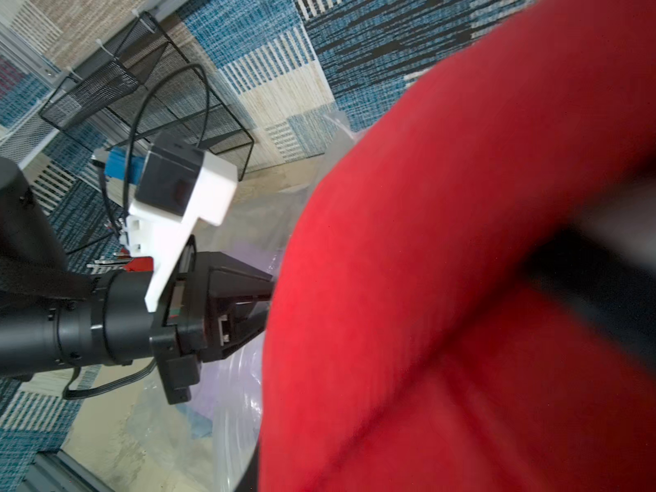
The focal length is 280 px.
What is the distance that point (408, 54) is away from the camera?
496 millimetres

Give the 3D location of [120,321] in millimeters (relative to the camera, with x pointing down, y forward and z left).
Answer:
(45, 170, 133)

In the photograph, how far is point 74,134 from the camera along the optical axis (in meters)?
0.70

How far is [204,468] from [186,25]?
732mm

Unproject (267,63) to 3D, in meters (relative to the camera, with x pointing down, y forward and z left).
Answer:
(-0.346, 0.551, 0.123)

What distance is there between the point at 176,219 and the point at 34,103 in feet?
2.77

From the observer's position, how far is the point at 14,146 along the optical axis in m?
0.57

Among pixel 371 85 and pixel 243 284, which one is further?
pixel 371 85

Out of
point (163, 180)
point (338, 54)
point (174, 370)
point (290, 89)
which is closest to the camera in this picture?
point (163, 180)

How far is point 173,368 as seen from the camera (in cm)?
16.5

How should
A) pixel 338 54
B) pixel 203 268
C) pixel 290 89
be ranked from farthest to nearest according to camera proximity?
pixel 290 89
pixel 338 54
pixel 203 268

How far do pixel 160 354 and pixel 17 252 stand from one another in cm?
8.9

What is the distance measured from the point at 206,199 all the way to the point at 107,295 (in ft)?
0.32

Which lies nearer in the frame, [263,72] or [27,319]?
[27,319]

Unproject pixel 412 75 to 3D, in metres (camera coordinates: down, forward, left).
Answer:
(-0.299, 0.525, -0.157)

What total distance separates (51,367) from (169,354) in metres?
0.09

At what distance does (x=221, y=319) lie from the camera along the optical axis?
193 mm

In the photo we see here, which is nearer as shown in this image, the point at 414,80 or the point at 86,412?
the point at 414,80

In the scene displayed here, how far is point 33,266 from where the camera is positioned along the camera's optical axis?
144 millimetres

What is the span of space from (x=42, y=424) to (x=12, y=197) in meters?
0.83

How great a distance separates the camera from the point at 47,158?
648 mm

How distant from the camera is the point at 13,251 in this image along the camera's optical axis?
0.445ft

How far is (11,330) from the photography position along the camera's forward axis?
0.15 meters
